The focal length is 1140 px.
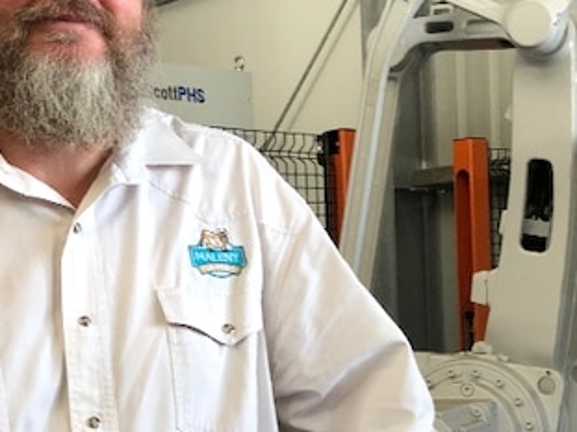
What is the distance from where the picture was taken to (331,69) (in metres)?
4.31

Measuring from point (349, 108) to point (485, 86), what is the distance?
0.55m

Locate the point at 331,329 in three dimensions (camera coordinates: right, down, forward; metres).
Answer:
(0.05, 0.13, 1.29)

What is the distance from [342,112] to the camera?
4272 mm

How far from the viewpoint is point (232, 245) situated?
129 centimetres

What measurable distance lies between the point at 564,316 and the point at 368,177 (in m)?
0.58

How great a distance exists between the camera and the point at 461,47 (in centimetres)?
267

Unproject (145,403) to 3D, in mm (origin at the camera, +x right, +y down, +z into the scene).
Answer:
(-147, 194, 1174)

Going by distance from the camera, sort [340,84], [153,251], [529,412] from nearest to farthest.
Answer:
1. [153,251]
2. [529,412]
3. [340,84]

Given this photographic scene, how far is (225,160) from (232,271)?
148 mm

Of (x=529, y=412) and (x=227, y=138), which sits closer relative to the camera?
(x=227, y=138)

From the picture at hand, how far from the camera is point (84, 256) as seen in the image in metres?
1.22

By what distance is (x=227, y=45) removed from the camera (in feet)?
15.7

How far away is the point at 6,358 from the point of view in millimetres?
1171

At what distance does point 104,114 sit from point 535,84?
1.35m

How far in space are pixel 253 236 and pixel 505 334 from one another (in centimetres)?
124

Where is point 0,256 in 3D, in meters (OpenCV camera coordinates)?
(-0.30, 0.04, 1.22)

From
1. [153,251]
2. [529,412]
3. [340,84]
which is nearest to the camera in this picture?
[153,251]

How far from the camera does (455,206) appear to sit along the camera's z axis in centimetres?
366

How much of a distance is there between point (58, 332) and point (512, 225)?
1426 mm

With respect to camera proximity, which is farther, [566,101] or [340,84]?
[340,84]

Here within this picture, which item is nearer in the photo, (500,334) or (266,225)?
(266,225)

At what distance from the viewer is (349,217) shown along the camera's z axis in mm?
2669
